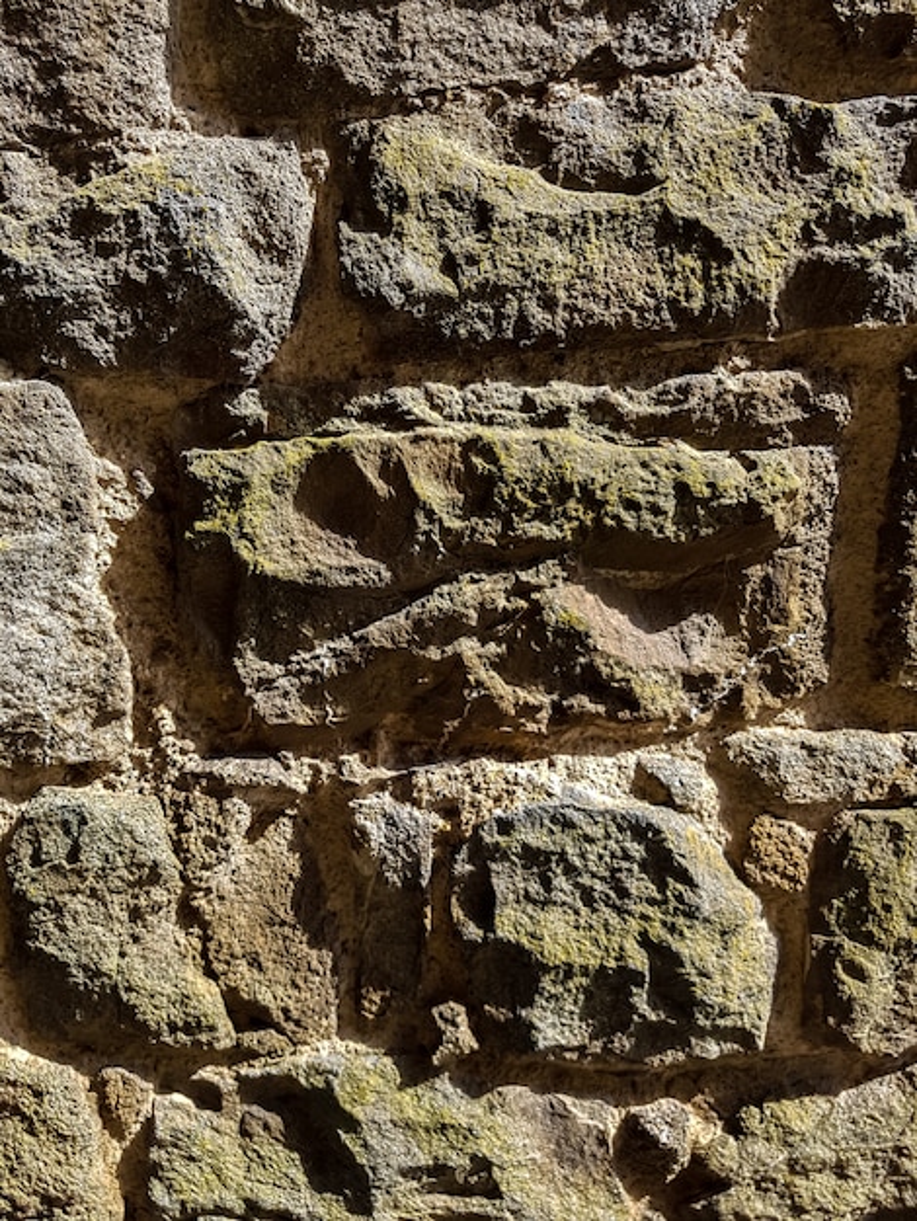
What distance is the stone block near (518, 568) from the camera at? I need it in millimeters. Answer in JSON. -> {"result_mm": 1286}
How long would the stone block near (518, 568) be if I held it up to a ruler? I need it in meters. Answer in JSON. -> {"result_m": 0.400}
